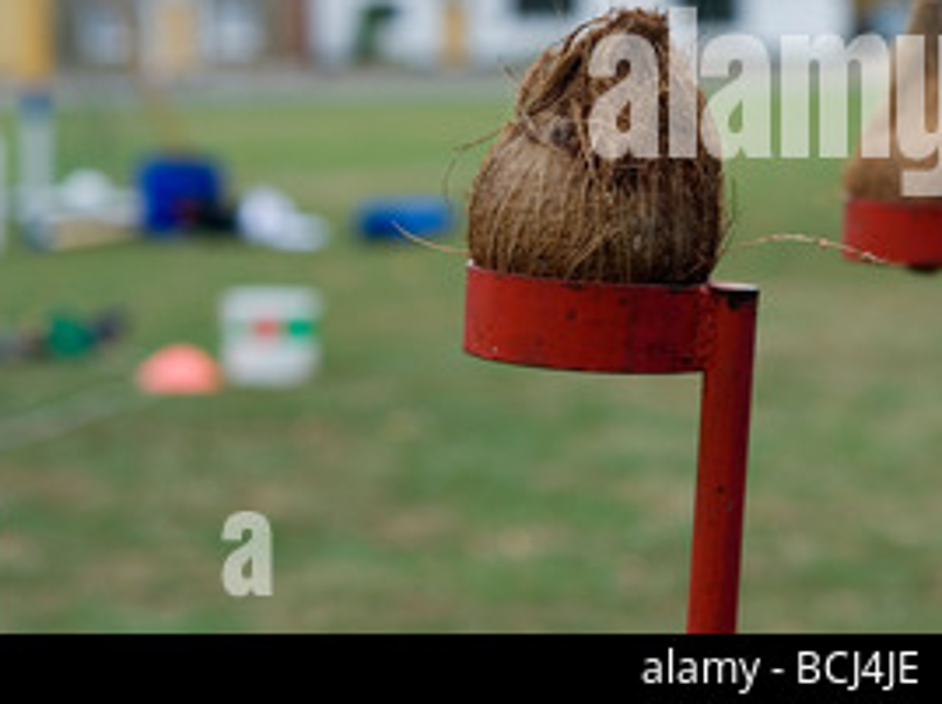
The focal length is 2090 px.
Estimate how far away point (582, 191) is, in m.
2.387
